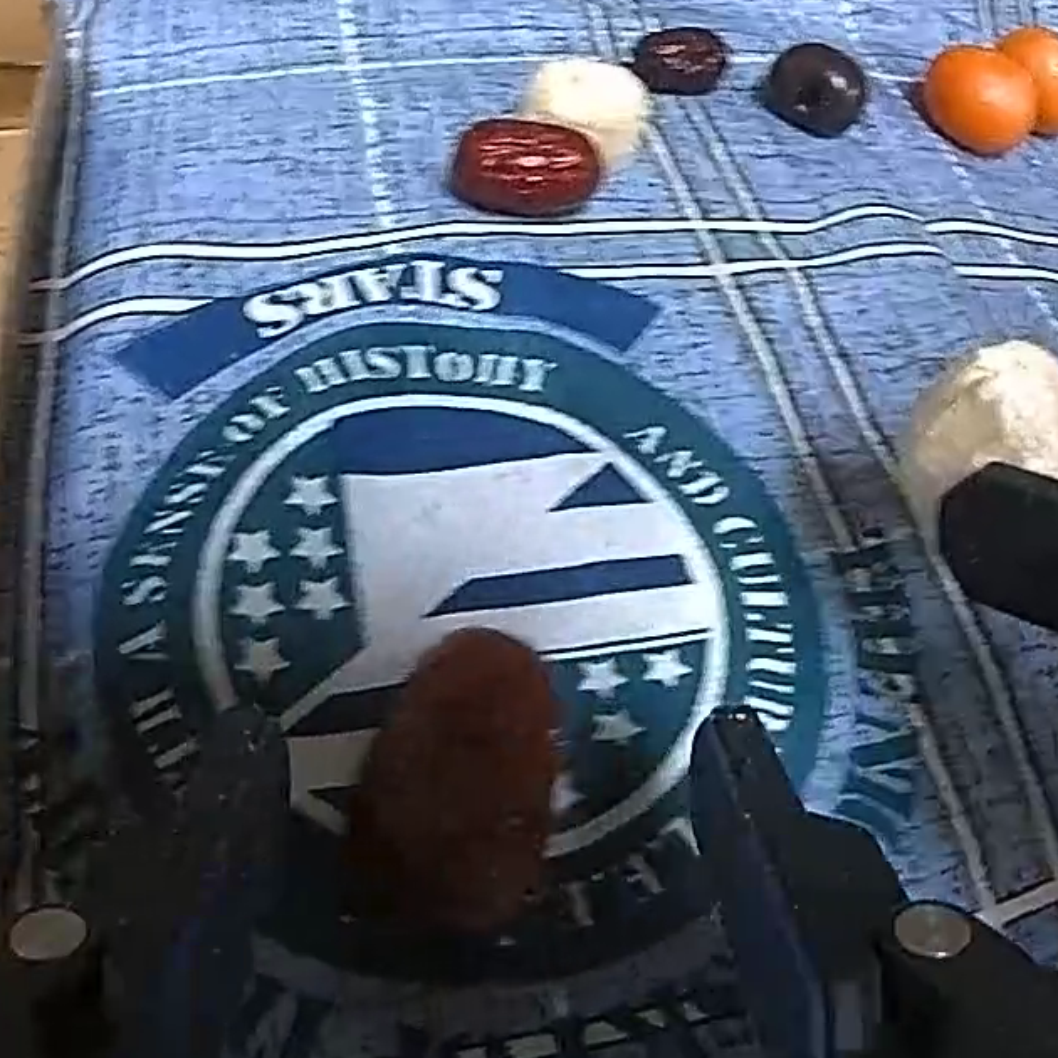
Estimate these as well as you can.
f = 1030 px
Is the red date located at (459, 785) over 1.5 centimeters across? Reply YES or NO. YES
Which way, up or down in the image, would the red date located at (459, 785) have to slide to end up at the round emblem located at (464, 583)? Up
